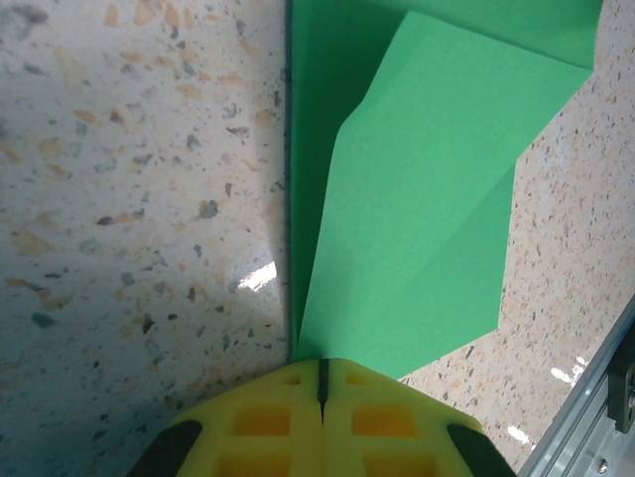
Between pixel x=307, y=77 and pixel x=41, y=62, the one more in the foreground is pixel x=41, y=62.
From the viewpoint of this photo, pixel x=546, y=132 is 0.145m away.
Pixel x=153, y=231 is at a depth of 0.066m.
